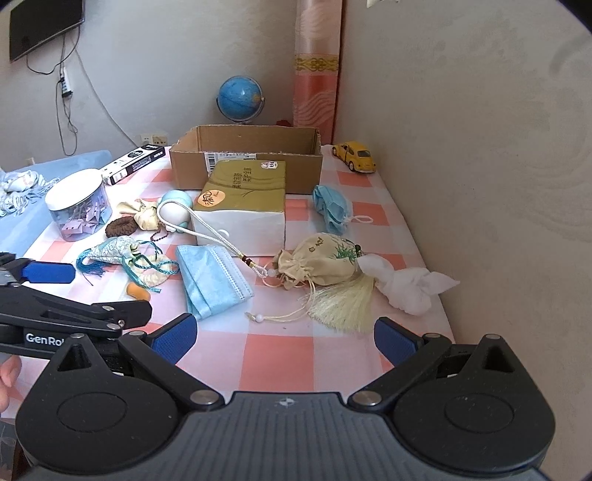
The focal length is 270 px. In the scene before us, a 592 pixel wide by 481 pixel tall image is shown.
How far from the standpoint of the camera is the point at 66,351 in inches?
2.42

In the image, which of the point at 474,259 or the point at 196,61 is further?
the point at 196,61

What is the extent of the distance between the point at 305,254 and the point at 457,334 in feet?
0.583

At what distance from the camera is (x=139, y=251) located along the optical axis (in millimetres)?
281

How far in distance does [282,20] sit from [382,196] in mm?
1133

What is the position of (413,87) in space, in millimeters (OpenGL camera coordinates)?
(186, 244, -321)

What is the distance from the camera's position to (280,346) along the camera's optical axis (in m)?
0.218

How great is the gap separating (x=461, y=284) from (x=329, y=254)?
0.140 metres

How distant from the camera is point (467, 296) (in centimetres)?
22.1

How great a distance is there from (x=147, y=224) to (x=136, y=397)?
0.314m

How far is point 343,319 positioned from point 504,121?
230 millimetres

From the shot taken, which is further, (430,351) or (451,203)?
(451,203)

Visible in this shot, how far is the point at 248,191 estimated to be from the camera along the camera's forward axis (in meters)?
0.287

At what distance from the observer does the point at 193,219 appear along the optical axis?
26.7 cm

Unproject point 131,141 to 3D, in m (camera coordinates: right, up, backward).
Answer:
(-0.886, 0.644, -1.309)

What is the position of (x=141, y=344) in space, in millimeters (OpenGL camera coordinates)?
(-47, -29, -77)

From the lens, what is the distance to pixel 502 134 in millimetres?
165

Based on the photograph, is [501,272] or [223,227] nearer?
[501,272]

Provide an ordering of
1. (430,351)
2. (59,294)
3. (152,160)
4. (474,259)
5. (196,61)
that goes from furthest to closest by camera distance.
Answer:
(196,61) → (152,160) → (59,294) → (474,259) → (430,351)

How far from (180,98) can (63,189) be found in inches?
45.30

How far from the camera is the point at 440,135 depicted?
0.885ft

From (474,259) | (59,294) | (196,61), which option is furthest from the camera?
(196,61)

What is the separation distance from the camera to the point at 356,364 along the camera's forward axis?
0.668ft
